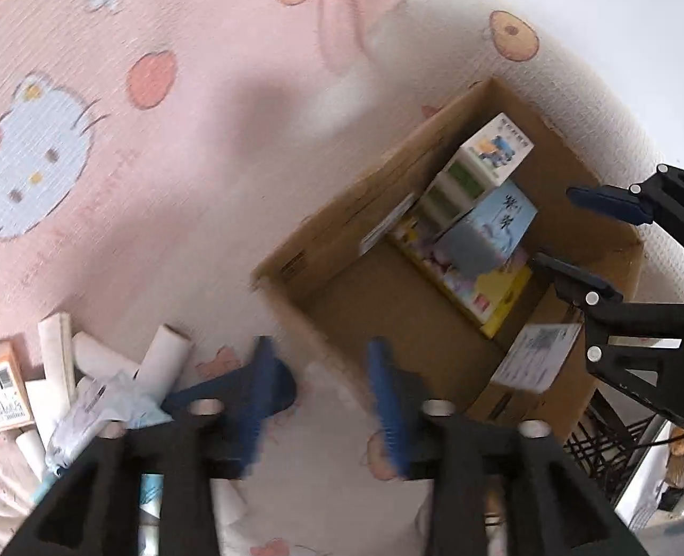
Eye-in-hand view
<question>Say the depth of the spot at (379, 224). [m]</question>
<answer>roughly 0.317 m</answer>
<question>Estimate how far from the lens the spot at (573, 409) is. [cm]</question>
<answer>roughly 19.7 cm</answer>
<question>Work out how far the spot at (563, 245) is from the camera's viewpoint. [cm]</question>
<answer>roughly 34.1 cm</answer>
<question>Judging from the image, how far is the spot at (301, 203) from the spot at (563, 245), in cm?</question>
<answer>roughly 33.8 cm</answer>
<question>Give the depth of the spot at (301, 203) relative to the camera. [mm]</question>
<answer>roughly 398 mm</answer>
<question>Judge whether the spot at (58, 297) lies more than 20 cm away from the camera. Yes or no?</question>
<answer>yes</answer>
